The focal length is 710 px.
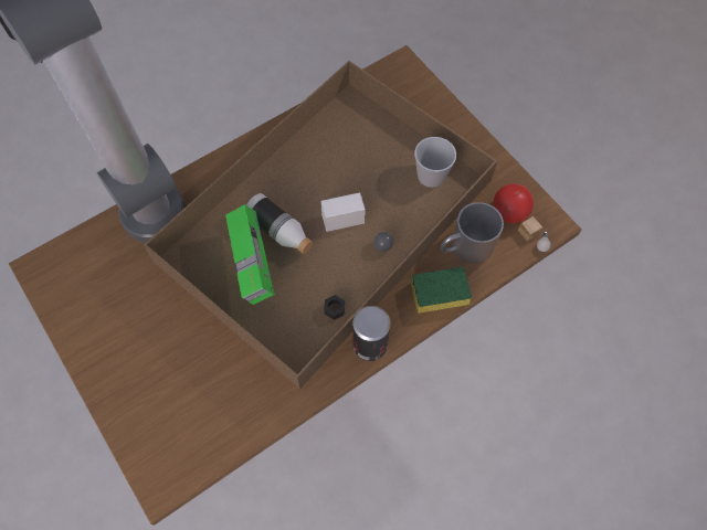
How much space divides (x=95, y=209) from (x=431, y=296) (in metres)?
1.583

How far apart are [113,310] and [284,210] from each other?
39.3cm

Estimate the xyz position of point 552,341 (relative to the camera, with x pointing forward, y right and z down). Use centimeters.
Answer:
(230.0, 64.6, 24.9)

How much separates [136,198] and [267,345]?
0.365 m

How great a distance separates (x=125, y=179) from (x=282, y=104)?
1.503 meters

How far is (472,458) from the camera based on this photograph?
7.017ft

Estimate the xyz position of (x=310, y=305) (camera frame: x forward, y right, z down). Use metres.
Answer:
(1.383, -0.083, 0.079)

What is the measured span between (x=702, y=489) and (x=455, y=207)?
133.8 cm

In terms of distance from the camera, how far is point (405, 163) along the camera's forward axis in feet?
5.003

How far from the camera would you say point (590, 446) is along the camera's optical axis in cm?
215.6

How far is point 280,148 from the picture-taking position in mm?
1541

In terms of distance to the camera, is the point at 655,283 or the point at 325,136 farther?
the point at 655,283

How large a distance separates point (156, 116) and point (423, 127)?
147.6cm

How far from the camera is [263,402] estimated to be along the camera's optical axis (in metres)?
1.303

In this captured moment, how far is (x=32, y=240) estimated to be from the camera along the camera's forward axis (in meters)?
2.451

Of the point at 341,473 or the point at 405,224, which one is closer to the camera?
the point at 405,224

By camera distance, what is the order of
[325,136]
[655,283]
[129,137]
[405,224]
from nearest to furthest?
[129,137] → [405,224] → [325,136] → [655,283]

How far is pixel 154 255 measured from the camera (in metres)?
1.362

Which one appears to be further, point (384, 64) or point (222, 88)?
point (222, 88)

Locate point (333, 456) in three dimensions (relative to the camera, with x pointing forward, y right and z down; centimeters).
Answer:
(214.0, -6.2, 57.8)

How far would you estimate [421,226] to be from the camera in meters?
1.459

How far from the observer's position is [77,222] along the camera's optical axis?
2.481 meters

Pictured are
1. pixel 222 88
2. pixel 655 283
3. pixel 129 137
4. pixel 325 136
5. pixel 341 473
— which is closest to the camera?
pixel 129 137
